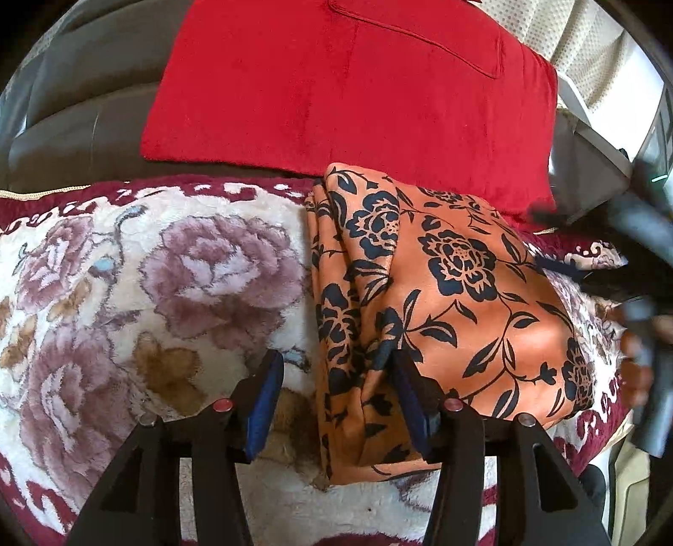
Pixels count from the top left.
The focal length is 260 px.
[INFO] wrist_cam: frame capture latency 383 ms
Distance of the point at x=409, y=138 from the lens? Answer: 15.1 inches.
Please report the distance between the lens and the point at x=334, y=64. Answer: 12.4 inches.
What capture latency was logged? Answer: 383 ms
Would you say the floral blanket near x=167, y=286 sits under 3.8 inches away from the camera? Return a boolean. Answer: False
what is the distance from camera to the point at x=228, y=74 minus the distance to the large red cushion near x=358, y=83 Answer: -2.1 inches.
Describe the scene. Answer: A puffy orange satin item with black flowers sits on a pale blanket with purple flowers and a dark red border. Behind it, a red cloth or cushion leans against a dark, leather-like backrest. Black gripper jaws reach in from the bottom, and another dark device, with fingers beside it, is blurred at the right.
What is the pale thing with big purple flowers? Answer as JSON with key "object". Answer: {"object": "blanket"}
